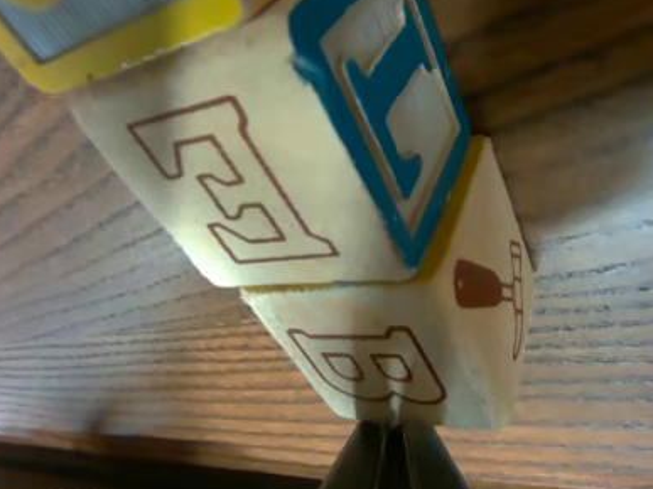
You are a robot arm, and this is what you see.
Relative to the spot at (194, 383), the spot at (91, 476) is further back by 98 mm.
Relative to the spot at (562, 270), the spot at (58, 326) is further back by 99 mm.
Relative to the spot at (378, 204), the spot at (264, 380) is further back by 106 mm.
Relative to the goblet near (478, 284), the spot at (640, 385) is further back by 29 mm.
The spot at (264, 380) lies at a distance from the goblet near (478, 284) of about 103 mm.
